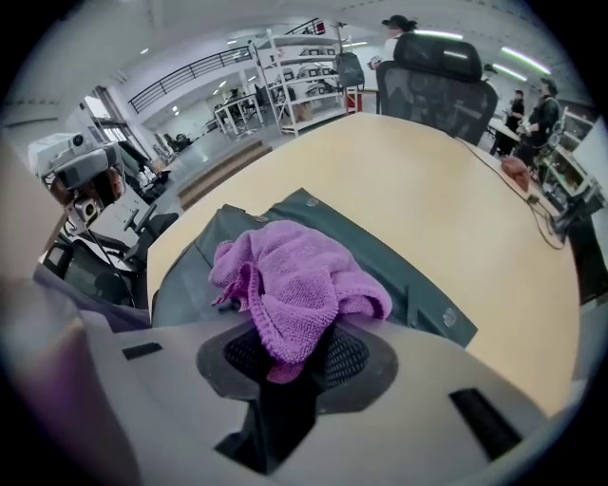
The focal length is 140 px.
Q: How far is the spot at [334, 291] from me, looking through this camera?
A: 8.3 centimeters.
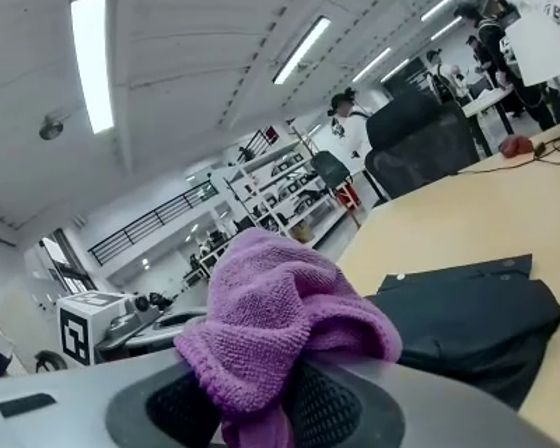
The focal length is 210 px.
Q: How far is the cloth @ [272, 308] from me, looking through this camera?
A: 8.3 centimeters.
